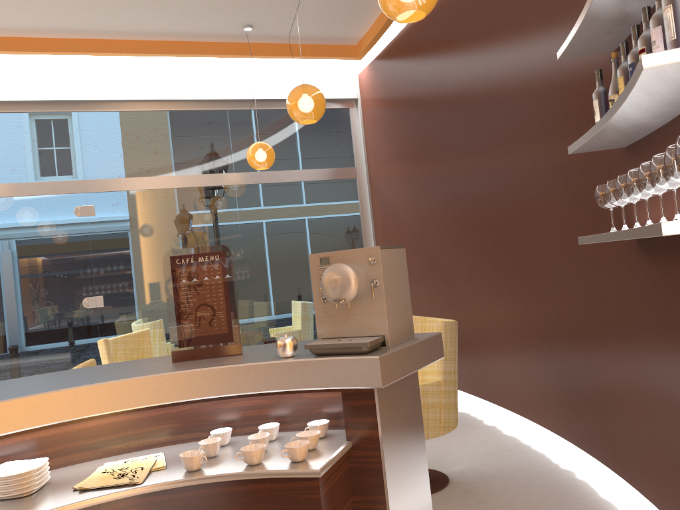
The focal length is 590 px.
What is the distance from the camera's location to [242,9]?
5.76 metres

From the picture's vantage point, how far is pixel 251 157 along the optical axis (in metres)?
6.01

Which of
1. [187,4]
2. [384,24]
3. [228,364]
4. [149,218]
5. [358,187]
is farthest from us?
[358,187]

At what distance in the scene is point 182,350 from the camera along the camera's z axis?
218cm

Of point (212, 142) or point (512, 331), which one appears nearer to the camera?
point (512, 331)

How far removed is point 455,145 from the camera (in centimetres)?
527

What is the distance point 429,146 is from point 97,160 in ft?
11.9

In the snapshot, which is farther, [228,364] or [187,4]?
[187,4]

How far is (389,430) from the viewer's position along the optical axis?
1.93 m

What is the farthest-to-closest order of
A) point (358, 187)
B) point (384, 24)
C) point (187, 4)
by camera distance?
point (358, 187) → point (384, 24) → point (187, 4)

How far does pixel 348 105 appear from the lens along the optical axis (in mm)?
7474

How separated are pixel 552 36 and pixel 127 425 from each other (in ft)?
10.1

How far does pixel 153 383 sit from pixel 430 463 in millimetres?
2630

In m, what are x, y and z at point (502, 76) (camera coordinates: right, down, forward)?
(1.19, -1.30, 4.31)

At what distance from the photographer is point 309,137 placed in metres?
7.30

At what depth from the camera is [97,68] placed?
6478mm

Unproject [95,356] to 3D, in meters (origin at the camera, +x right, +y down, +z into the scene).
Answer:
(-2.65, 1.11, 6.39)

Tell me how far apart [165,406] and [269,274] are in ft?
16.7

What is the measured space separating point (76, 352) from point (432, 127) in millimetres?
4424

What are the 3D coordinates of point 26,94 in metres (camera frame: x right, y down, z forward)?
(-3.32, -1.70, 6.24)

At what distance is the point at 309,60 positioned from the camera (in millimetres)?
6991

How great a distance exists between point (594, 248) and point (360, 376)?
1956mm
